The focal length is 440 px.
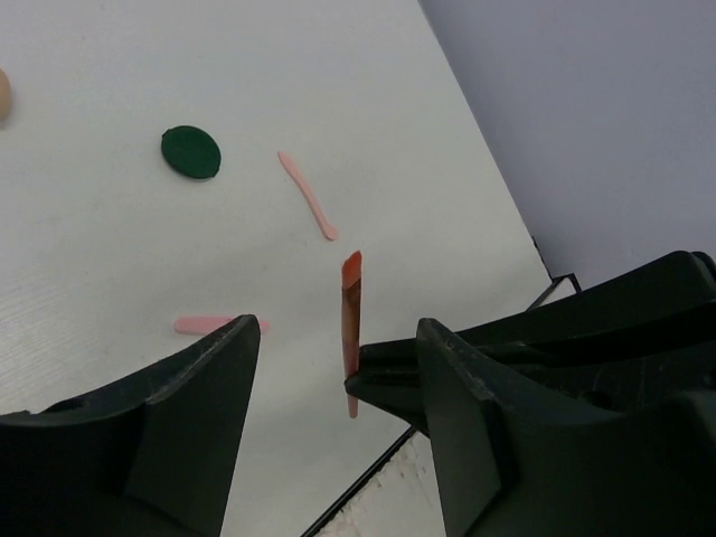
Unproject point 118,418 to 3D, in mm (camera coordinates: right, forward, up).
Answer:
(-34, 63, -21)

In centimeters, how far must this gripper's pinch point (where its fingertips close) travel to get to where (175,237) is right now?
26.0

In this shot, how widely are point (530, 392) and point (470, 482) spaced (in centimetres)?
2.1

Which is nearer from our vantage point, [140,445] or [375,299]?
[140,445]

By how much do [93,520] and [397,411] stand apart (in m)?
0.107

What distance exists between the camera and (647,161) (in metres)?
0.605

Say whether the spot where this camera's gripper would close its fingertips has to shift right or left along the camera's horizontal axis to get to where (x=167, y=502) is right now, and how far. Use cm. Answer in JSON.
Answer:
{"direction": "left", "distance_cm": 2.8}

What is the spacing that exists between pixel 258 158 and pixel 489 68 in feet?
1.539

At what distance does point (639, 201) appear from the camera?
0.629 meters

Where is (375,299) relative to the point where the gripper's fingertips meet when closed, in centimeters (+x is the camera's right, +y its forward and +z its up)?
(2.9, 32.3, -0.9)

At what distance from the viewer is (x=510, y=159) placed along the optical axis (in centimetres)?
73.3

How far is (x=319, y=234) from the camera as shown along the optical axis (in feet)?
1.477

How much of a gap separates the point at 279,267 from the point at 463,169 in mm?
350

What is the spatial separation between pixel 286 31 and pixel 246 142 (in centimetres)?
16.4

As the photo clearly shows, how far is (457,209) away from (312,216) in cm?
23.7

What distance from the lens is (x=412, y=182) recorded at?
55.7 cm

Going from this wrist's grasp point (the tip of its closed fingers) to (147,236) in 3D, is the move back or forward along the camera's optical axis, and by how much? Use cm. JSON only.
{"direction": "forward", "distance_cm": 19.8}

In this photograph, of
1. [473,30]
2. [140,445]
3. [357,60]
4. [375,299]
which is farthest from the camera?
[473,30]

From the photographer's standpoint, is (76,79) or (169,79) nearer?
(76,79)

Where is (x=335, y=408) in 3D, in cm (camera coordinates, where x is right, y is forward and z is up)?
(-1.8, 41.1, -12.6)

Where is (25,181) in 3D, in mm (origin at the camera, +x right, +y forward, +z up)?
(-234, 307, 67)

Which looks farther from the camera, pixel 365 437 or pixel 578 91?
pixel 578 91

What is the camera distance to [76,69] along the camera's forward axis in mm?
346

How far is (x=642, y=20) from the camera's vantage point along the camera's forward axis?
0.552 metres

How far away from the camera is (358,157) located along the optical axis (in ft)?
1.677

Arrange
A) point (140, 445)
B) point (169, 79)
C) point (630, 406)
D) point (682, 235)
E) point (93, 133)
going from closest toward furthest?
point (140, 445) < point (630, 406) < point (93, 133) < point (169, 79) < point (682, 235)

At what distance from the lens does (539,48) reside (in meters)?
0.642
